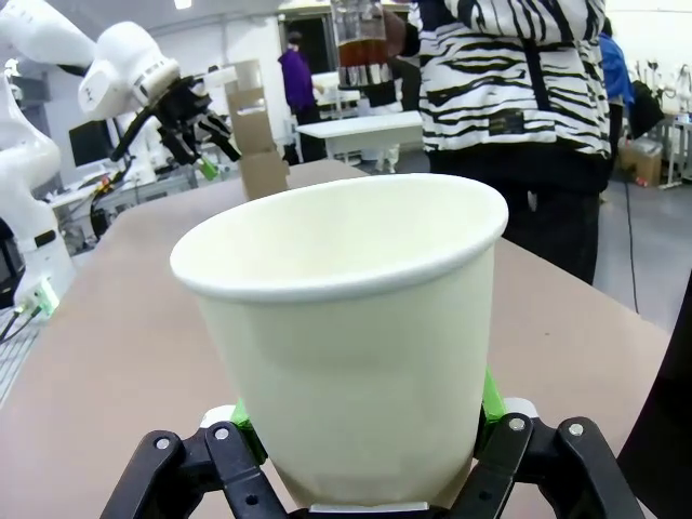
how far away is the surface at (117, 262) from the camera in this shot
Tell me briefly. The range from the camera to the surface at (117, 262) is 58.7 centimetres.
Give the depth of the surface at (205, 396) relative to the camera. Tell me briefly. The z-distance from the camera to the surface at (205, 396) is 27.6 centimetres.
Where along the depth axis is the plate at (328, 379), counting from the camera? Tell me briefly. There isn't a plate in this view.
